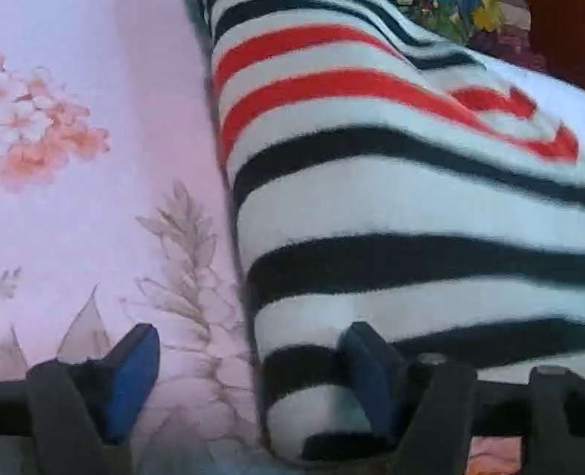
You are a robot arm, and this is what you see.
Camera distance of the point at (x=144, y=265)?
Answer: 173 mm.
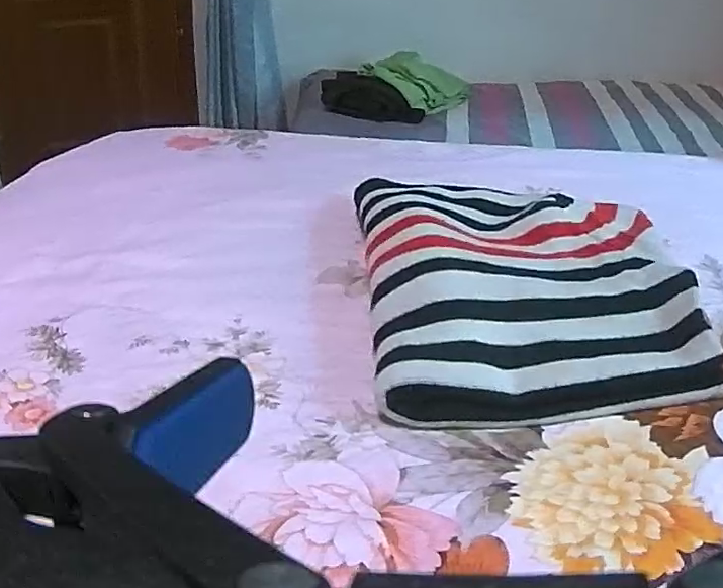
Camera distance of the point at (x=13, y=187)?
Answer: 746 mm.
